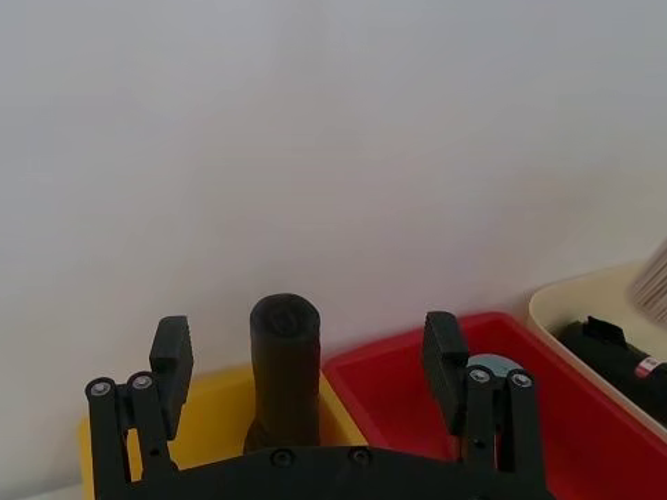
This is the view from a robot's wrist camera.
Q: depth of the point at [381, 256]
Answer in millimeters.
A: 422 mm
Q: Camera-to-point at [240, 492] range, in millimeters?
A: 109 mm
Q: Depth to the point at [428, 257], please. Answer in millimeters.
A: 443 mm
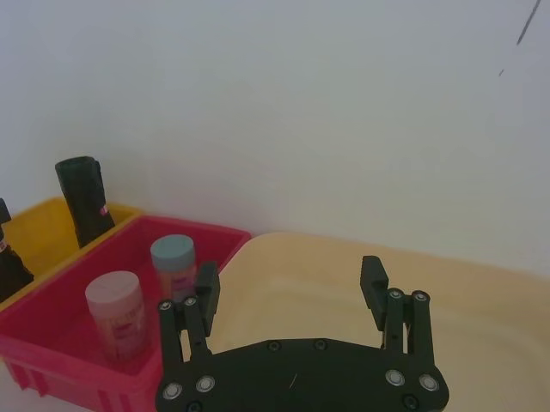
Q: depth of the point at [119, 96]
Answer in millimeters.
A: 450 mm
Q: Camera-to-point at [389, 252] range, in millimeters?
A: 405 mm
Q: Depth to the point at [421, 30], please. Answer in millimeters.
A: 307 mm
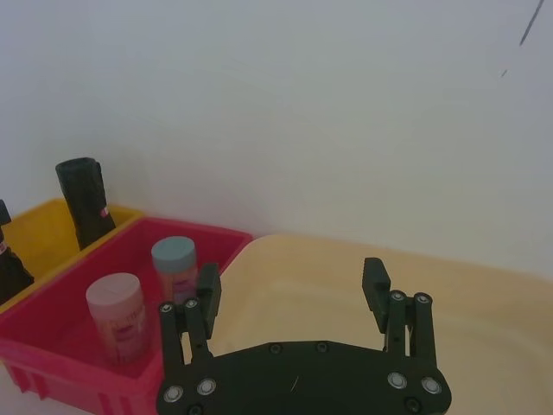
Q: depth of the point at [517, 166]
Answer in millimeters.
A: 328 mm
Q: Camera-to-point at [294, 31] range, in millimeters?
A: 347 mm
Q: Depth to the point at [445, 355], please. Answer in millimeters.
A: 353 mm
